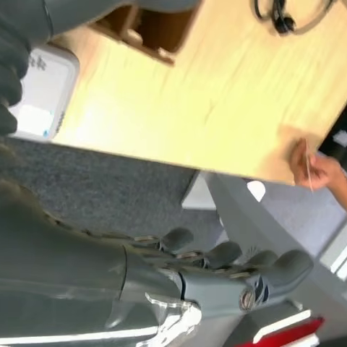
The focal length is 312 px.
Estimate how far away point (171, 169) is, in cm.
137.8
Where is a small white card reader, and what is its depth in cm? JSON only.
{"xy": [43, 92], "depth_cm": 26.0}
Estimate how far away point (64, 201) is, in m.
1.186
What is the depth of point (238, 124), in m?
0.448
